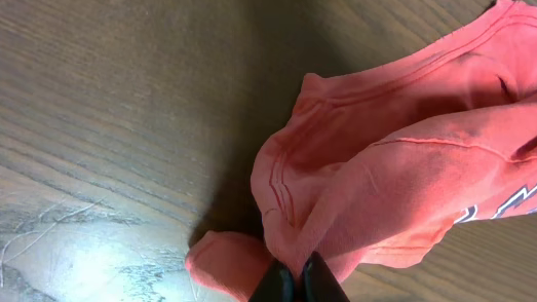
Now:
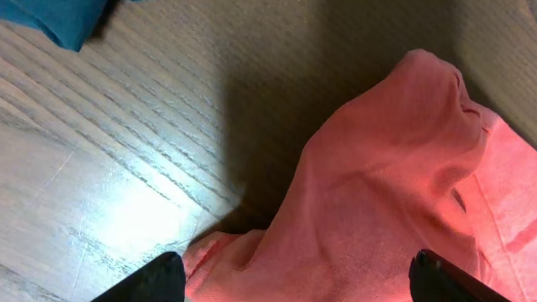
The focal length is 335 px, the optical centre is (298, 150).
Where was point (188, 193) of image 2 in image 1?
out of view
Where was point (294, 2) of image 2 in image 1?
out of view
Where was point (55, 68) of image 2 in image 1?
out of view
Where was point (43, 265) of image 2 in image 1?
out of view
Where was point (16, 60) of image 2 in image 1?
out of view
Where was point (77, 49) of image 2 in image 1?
out of view
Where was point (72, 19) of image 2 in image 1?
out of view
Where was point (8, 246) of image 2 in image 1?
out of view
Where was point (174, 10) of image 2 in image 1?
out of view
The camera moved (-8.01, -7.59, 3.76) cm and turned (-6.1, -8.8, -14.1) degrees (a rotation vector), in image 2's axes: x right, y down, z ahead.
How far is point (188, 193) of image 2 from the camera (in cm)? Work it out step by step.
In image 1: out of view, so can't triangulate
Estimated depth ≈ 16.3 cm
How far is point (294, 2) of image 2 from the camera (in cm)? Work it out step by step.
In image 1: out of view, so can't triangulate
Estimated depth ≈ 15.6 cm
